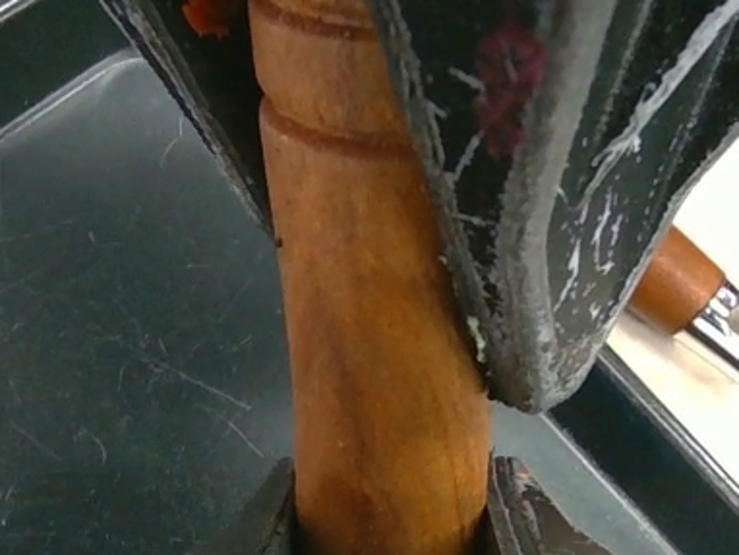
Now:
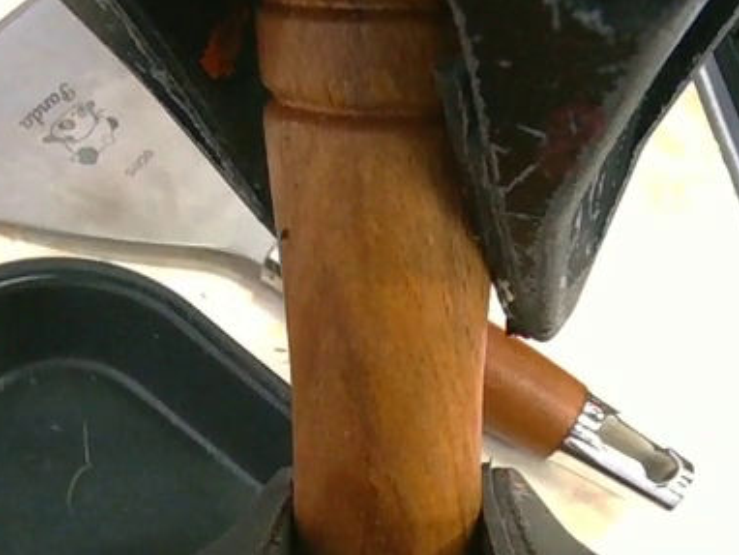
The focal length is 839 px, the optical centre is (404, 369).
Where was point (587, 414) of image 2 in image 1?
[719, 299]
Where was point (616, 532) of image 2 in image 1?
[726, 416]
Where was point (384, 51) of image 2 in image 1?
moved
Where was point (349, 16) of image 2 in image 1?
moved
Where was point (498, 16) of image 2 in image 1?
moved
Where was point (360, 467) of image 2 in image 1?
moved
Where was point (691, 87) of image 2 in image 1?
out of view
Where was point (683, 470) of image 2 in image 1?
out of view
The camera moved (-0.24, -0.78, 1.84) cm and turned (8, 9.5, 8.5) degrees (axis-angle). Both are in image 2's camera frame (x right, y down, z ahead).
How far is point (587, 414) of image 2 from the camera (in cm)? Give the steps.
Match in image 1: (719, 299)
Lens distortion: small
Without the rotation = (719, 299) rotated by (-8, -9.5, -8.5) degrees = (563, 383)
Disparity in y = 383 - 414 = -31 px
Pixels from centre = 383 - 369 = 14 px
Depth = (focal length * move down - pixels from centre * move ahead) / disparity = (839 * (-0.78) - 14 * 1.84) / (-31) = (-654.42 - 25.76) / (-31) = -680.18 / (-31) = 21.9 cm
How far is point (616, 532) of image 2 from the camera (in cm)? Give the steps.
Match in image 1: (726, 416)
Lens distortion: small
Without the rotation = (726, 416) rotated by (-8, -9.5, -8.5) degrees = (590, 493)
Disparity in y = 493 - 532 = -39 px
Pixels from centre = 493 - 369 = 124 px
Depth = (focal length * move down - pixels from centre * move ahead) / disparity = (839 * (-0.78) - 124 * 1.84) / (-39) = (-654.42 - 228.16) / (-39) = -882.58 / (-39) = 22.6 cm
